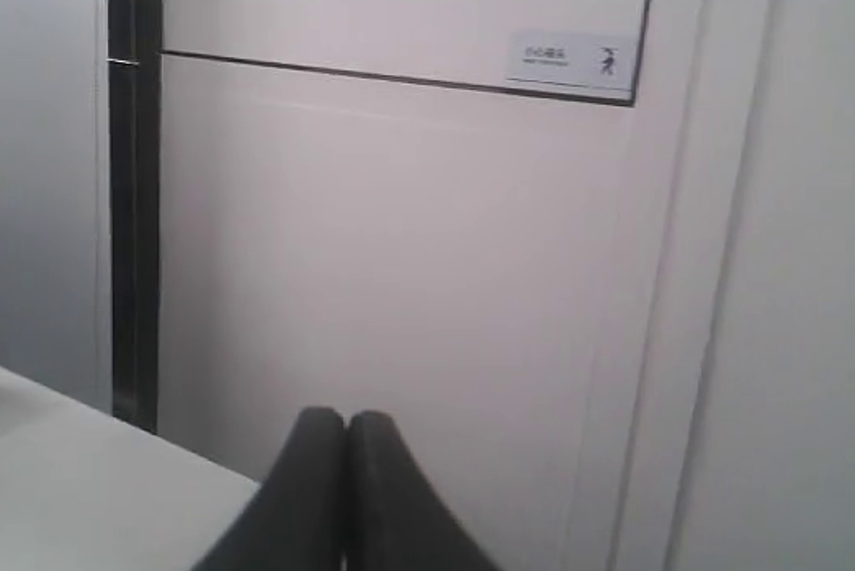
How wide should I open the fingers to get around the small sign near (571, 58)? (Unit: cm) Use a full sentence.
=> The small sign near (571, 58) is roughly 7.2 cm across.
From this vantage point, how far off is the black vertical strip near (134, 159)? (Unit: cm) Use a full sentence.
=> Seen from the camera, the black vertical strip near (134, 159) lies at a depth of 135.3 cm.
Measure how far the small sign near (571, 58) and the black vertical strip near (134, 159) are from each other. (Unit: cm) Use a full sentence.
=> Going straight from the small sign near (571, 58) to the black vertical strip near (134, 159) covers 73.5 cm.
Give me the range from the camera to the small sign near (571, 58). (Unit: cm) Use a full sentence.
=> The camera is separated from the small sign near (571, 58) by 97.6 cm.
